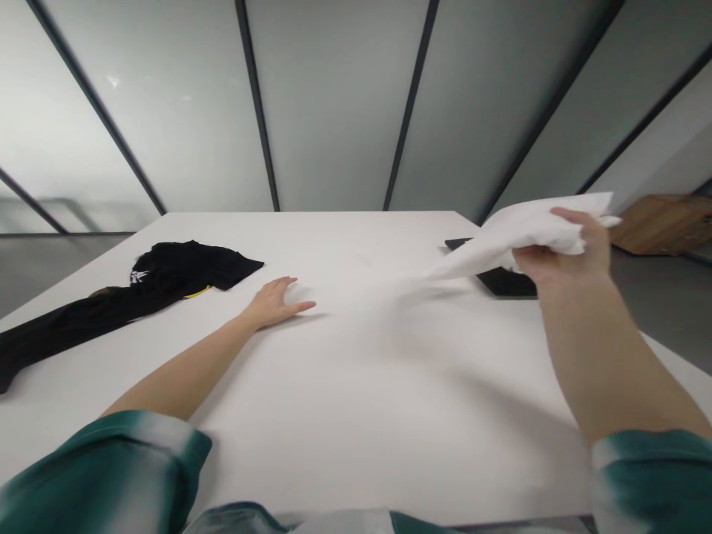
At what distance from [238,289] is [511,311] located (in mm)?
586

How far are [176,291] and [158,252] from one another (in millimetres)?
223

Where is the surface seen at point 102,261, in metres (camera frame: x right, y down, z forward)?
(-0.721, -0.020, 0.579)

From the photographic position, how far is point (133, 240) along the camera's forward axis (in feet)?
2.118

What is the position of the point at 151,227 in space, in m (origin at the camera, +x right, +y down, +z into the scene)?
(-0.693, -0.175, 0.710)

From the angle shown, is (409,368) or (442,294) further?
(442,294)

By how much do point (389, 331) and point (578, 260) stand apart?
28.6 cm

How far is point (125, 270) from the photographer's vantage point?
556 millimetres

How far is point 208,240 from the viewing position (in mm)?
670

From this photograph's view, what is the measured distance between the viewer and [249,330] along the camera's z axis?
1.244 feet

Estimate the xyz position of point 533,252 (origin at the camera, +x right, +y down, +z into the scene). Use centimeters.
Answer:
(22.1, -2.4, 31.7)

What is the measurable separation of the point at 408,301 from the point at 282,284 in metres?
0.276

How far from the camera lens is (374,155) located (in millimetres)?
1835

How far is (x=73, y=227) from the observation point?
2.036 meters

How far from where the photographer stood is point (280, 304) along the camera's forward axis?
41.8 centimetres

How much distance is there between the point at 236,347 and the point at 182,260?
38.1cm

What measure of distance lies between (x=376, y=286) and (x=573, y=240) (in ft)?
1.215

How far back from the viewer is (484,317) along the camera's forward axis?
481mm

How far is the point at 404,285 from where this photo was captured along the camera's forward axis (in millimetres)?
580
